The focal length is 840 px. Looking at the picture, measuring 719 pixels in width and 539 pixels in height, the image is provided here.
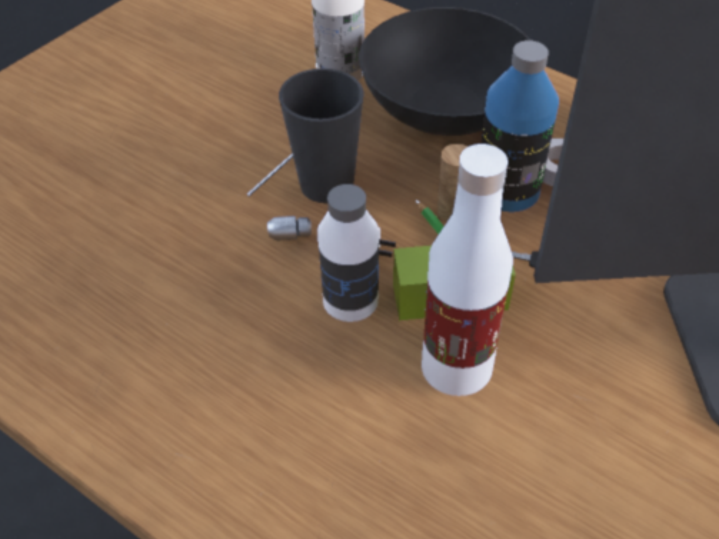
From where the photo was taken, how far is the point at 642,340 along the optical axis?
718mm

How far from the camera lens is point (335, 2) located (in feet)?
2.883

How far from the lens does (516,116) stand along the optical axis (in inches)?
29.00

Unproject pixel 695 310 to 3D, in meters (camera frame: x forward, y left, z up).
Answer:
(0.725, -0.298, -0.037)

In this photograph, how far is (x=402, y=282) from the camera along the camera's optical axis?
2.303 feet

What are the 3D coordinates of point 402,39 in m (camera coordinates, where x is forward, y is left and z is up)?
(0.947, -0.049, 0.259)

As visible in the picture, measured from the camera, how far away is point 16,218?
827mm

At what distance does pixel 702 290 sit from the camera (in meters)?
0.740

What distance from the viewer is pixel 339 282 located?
27.50 inches

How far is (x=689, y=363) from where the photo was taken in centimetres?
69.7

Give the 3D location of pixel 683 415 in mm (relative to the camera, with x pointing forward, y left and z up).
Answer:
(668, -265, -119)

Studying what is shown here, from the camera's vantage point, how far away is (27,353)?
72.1 cm
